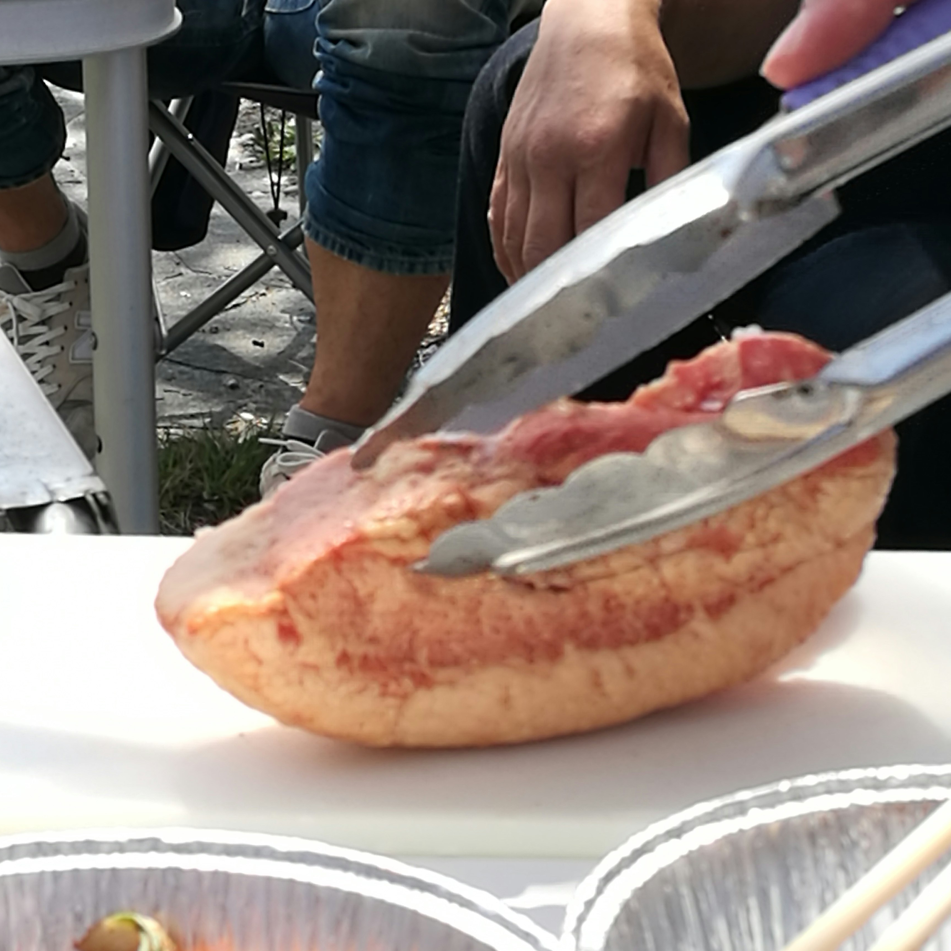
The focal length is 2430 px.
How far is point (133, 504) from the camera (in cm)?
163.9
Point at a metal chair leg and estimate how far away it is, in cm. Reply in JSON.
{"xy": [228, 196], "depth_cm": 223.4}
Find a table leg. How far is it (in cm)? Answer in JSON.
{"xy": [122, 287], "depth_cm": 157.9}
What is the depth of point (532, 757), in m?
1.164
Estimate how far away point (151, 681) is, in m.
1.197
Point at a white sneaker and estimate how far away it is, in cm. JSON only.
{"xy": [53, 341], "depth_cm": 204.8}
